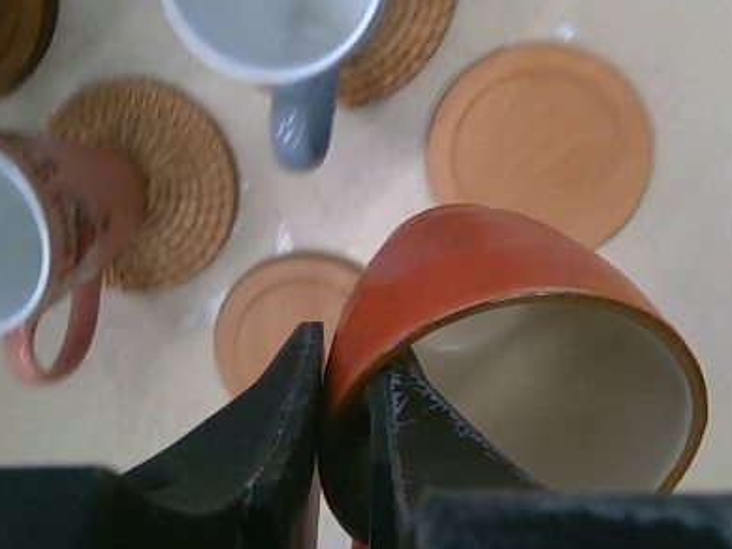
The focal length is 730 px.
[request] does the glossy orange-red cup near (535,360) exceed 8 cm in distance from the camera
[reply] yes
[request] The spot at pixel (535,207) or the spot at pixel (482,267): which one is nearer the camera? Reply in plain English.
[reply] In the comparison between the spot at pixel (535,207) and the spot at pixel (482,267), the closer to the camera is the spot at pixel (482,267).
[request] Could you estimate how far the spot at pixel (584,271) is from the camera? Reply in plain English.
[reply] The range from the camera to the spot at pixel (584,271) is 11.6 cm.
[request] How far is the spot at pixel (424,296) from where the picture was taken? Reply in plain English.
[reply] The scene depth at the spot at pixel (424,296) is 11.3 cm.
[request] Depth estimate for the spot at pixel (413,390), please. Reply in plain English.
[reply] Seen from the camera, the spot at pixel (413,390) lies at a depth of 10.6 cm.
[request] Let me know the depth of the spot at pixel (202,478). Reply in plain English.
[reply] The range from the camera to the spot at pixel (202,478) is 7.6 cm.
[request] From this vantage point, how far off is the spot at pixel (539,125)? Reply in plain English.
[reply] Seen from the camera, the spot at pixel (539,125) lies at a depth of 28.9 cm.
